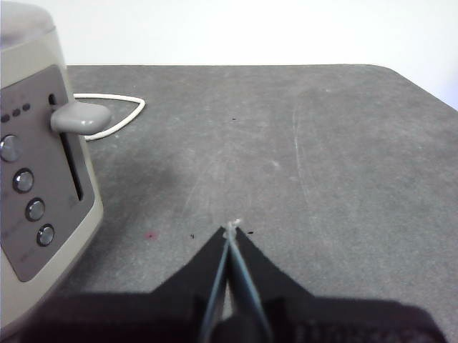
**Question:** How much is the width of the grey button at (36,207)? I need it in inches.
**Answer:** 0.4 inches.

